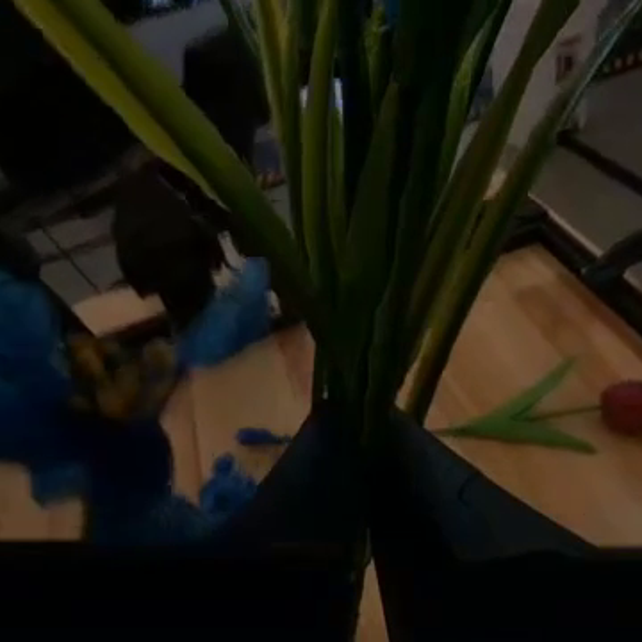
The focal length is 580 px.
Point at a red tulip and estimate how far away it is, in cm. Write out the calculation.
Pixel: (633, 400)
Opposite edges: (638, 382), (638, 432)
Size in pixels = 432 - 382 = 50 px
Real size: about 3.5 cm
Distance from the camera = focal length * real size / size in pixels = 580 * 3.5 / 50 = 40.6 cm
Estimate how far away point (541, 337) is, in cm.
50.8
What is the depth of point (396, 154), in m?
0.087
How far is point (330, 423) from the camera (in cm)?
9.3
